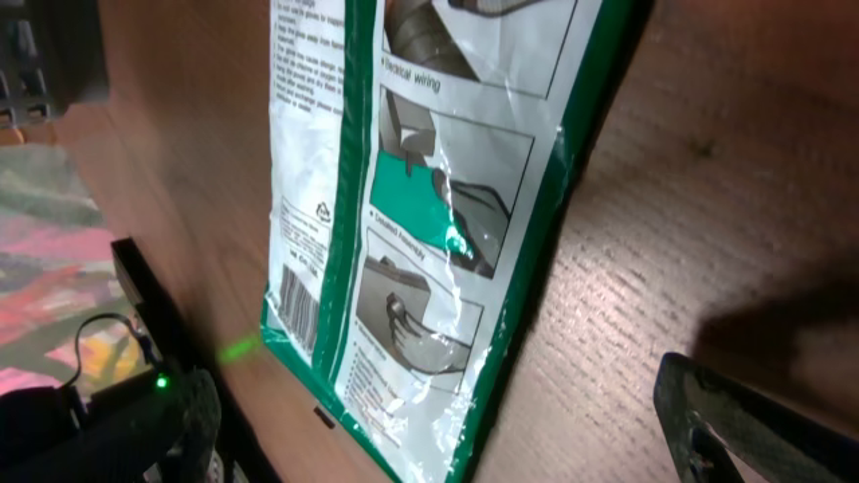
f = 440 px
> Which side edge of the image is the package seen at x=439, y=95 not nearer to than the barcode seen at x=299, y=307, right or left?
left
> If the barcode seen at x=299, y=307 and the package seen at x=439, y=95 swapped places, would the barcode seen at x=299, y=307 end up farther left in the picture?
no
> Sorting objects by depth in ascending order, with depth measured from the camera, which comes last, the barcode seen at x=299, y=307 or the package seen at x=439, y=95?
the barcode
